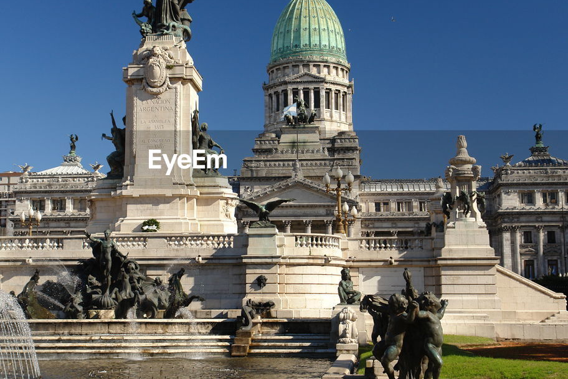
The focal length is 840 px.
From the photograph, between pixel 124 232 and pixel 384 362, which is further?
pixel 124 232

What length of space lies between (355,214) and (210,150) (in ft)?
38.2

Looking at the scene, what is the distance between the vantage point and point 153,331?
93.8 feet

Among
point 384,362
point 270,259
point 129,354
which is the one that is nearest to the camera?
point 384,362

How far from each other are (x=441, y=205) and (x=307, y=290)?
32.3 feet

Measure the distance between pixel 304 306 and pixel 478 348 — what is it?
301 inches

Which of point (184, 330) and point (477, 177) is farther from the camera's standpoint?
point (477, 177)

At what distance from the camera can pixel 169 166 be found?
128 feet

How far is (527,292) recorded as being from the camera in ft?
121

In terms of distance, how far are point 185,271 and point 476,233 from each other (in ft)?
41.0

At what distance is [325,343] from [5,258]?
15.4m

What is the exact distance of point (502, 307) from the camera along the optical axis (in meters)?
37.0

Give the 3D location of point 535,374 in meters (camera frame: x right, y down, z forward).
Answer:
(5.69, 4.19, 19.37)

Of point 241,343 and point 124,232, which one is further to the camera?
point 124,232

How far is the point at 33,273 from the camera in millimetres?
34526

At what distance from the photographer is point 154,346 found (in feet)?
88.8

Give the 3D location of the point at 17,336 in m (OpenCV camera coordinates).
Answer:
(-8.81, 4.86, 27.44)

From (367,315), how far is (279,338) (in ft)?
15.0

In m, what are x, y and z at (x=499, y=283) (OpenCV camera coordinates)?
(9.33, 4.06, 36.90)

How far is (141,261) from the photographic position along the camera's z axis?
34320 mm

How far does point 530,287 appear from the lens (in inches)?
1455

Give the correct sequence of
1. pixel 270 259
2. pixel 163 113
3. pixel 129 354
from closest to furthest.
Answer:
pixel 129 354 → pixel 270 259 → pixel 163 113

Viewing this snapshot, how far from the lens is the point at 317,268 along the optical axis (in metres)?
34.6
